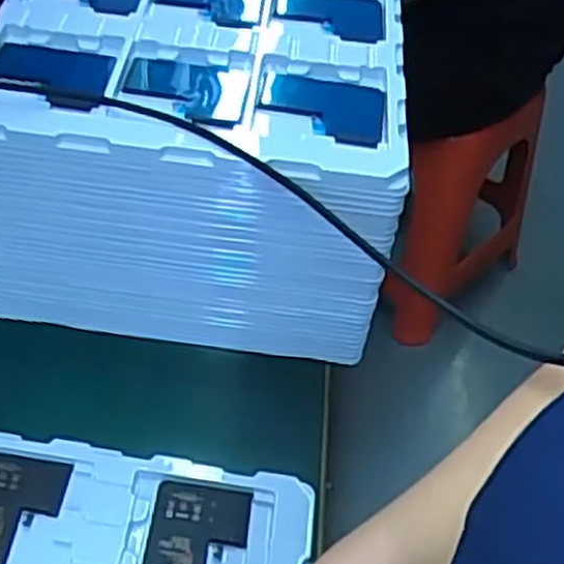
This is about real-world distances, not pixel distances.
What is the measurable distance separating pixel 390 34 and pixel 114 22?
219mm

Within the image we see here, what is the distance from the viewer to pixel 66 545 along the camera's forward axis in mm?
551

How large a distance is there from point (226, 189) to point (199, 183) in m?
0.019

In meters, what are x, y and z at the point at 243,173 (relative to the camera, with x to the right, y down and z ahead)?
(-0.025, -0.071, 0.541)

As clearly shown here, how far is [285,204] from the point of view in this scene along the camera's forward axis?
0.558 meters

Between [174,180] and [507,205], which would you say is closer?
[174,180]

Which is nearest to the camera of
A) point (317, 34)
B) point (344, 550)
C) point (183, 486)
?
point (344, 550)

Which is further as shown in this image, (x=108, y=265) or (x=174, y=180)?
(x=108, y=265)

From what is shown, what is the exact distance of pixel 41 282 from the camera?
639mm

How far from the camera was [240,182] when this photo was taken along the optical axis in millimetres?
548

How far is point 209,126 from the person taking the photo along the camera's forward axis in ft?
1.856

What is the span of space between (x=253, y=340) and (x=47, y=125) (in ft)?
0.787

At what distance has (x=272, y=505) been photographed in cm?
59.0

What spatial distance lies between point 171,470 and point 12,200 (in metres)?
0.224

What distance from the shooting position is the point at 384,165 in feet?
1.793

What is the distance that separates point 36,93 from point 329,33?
9.29 inches

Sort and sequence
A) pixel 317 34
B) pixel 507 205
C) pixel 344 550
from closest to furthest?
1. pixel 344 550
2. pixel 317 34
3. pixel 507 205

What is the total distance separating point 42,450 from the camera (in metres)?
0.594

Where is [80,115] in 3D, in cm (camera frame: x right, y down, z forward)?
(-13.8, -11.4, 55.6)

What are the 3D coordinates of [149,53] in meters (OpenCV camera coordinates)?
(-0.101, -0.175, 0.619)

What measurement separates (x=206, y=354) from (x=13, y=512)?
0.639 feet

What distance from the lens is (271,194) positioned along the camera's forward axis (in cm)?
55.2

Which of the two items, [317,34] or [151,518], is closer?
[151,518]
